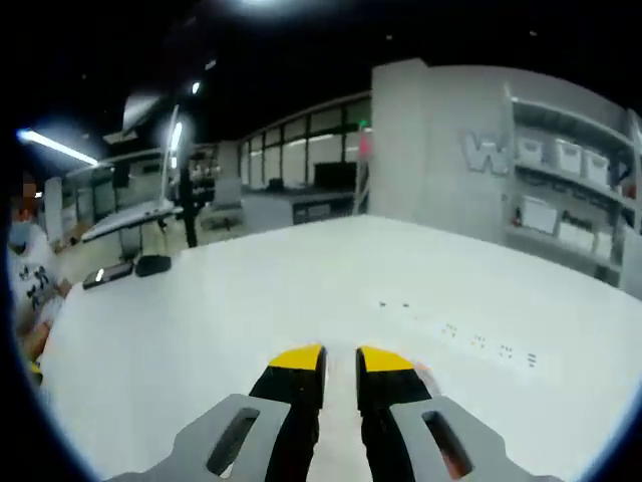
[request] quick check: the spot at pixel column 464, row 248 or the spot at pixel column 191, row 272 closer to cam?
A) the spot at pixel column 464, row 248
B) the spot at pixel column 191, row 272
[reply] B
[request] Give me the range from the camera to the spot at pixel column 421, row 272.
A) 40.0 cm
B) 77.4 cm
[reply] A
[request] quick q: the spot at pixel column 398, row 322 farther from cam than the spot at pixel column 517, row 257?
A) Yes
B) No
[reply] B
